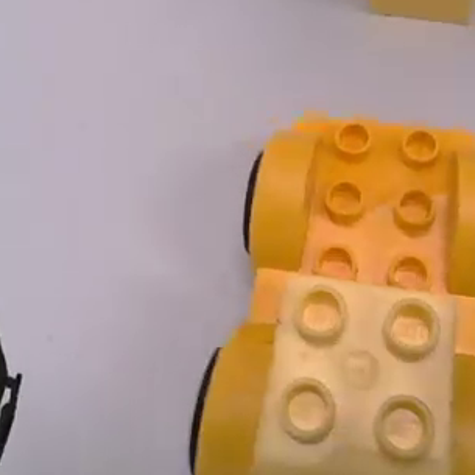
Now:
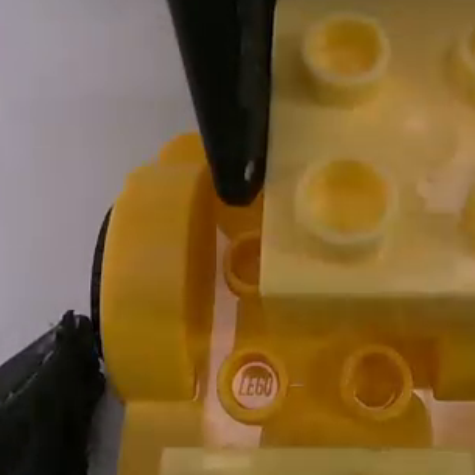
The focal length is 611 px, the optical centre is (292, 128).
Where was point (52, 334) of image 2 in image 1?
on the gripper
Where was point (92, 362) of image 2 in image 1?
on the gripper
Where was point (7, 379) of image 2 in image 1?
on the gripper
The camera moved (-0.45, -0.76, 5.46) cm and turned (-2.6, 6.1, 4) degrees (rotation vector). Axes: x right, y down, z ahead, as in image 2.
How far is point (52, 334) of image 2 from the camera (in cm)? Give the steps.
Same point in image 1: it moves with the camera, so can't triangulate
Depth ≈ 8.3 cm
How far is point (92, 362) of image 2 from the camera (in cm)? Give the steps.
Same point in image 1: it moves with the camera, so can't triangulate
Depth ≈ 9.4 cm
